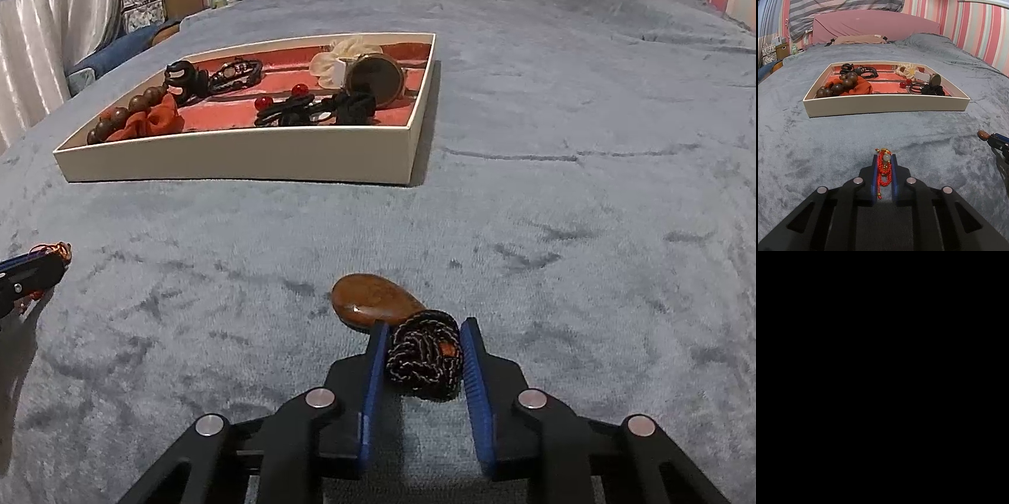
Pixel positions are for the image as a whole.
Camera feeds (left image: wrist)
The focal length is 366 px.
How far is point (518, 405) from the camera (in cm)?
7.2
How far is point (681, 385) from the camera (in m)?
0.107
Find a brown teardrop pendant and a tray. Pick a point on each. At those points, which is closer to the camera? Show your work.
Brown teardrop pendant: pixel (371, 305), depth ≈ 12.9 cm
Tray: pixel (244, 154), depth ≈ 18.7 cm
Compare the depths: 12.9 < 18.7
Answer: brown teardrop pendant
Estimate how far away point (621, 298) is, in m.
0.139
